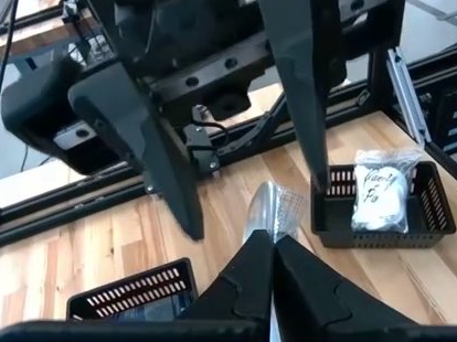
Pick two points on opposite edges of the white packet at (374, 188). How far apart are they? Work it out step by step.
Real size: about 6.2 cm
Edge pixels: (355, 187), (408, 190)
Size in pixels = sqrt((408 - 355)^2 + (190 - 187)^2) = 53 px
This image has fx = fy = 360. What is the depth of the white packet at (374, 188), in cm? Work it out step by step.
Distance = focal length * real size / size in pixels = 360 * 6.2 / 53 = 42.1 cm
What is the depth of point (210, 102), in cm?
18.3
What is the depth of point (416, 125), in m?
0.560
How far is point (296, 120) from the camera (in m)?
0.123
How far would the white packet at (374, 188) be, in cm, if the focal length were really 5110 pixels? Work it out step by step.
Distance = focal length * real size / size in pixels = 5110 * 6.2 / 53 = 597.8 cm
